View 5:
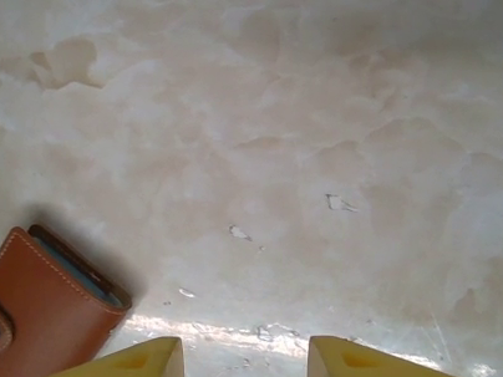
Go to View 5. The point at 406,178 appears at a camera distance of 0.232m.
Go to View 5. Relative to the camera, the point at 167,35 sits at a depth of 0.246m.
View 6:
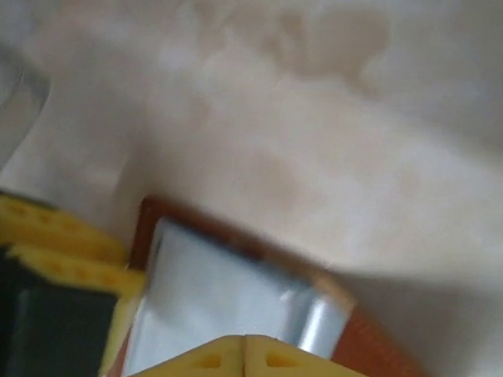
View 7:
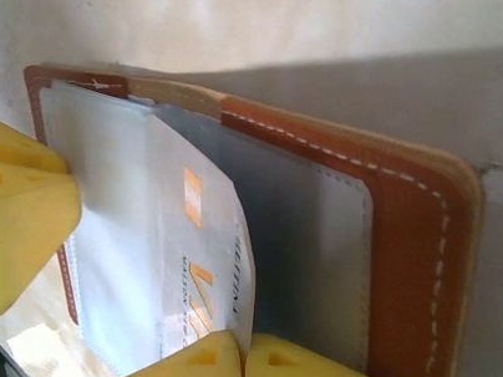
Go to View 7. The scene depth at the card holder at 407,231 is 0.078m.
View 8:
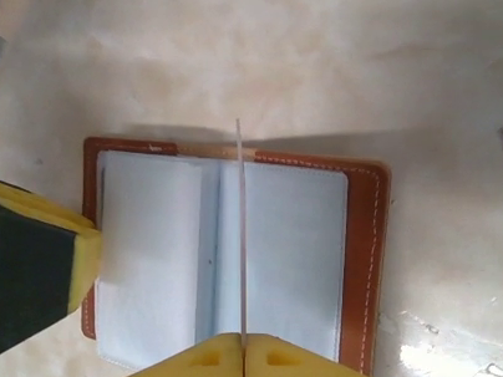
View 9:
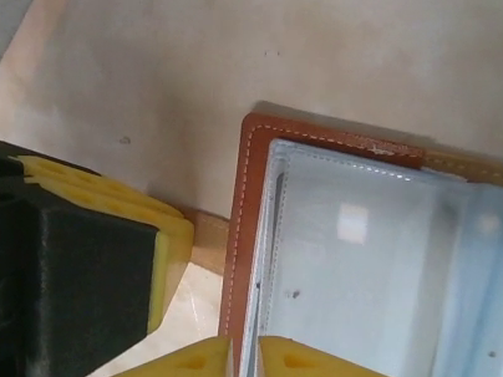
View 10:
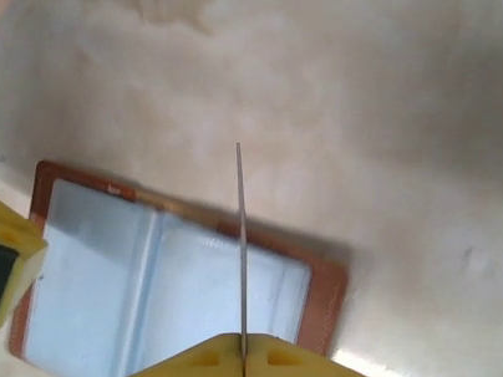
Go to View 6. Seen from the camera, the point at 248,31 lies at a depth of 0.178m.
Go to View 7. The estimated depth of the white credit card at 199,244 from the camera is 0.106m.
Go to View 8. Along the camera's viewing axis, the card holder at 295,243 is 0.192m out.
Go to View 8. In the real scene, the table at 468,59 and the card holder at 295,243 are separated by 0.090m, point to point.
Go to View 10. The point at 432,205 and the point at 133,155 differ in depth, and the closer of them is the point at 432,205.
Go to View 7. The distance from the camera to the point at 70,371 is 0.239m.
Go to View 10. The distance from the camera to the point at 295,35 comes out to 0.191m.
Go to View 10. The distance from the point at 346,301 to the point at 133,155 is 0.112m.
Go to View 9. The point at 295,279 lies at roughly 0.157m from the camera.
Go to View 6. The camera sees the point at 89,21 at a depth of 0.212m.
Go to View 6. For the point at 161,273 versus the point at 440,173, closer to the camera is the point at 440,173.
